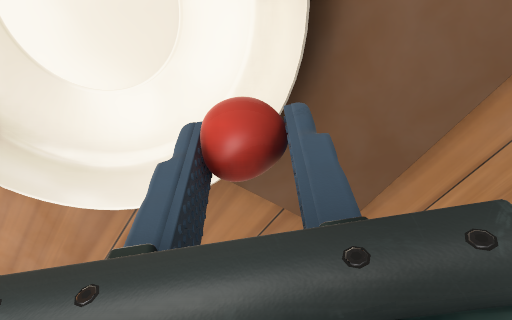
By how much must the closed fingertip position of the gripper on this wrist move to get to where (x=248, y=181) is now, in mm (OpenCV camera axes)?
(-3, 33, 165)

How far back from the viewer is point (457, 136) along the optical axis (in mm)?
310

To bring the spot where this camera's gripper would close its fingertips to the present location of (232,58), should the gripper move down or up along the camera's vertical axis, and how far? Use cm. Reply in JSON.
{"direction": "up", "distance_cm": 6.2}

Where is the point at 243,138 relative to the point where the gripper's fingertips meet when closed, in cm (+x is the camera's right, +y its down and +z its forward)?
(-0.1, 0.5, -2.9)

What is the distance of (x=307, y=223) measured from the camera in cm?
8.5

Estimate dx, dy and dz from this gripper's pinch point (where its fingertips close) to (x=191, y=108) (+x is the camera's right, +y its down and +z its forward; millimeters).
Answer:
(-48, -29, 117)

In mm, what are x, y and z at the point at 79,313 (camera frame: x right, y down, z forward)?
(-32, 28, 60)

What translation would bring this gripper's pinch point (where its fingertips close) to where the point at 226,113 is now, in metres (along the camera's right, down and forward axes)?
(-0.007, -0.005, -0.024)

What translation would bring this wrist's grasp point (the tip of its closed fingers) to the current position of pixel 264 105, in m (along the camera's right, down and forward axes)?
(0.007, -0.009, -0.018)

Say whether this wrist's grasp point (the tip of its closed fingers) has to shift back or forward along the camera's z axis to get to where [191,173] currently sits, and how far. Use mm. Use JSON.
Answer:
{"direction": "back", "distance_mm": 35}

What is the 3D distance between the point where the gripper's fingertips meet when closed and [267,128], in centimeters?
2.6

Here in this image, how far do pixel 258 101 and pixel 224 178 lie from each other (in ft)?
0.11

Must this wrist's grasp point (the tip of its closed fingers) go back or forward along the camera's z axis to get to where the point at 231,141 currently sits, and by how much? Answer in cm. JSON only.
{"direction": "back", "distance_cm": 2.9}

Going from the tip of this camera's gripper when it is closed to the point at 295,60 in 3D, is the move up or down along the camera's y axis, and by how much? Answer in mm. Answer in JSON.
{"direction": "up", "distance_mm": 49}

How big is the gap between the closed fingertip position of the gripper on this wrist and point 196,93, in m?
0.13

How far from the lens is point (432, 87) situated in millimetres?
267

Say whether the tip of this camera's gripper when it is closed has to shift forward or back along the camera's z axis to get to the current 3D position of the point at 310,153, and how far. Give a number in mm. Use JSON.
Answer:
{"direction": "back", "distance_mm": 43}

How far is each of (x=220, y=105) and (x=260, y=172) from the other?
31 mm

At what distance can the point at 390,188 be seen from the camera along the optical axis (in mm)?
343

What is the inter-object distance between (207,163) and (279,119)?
3.4 centimetres
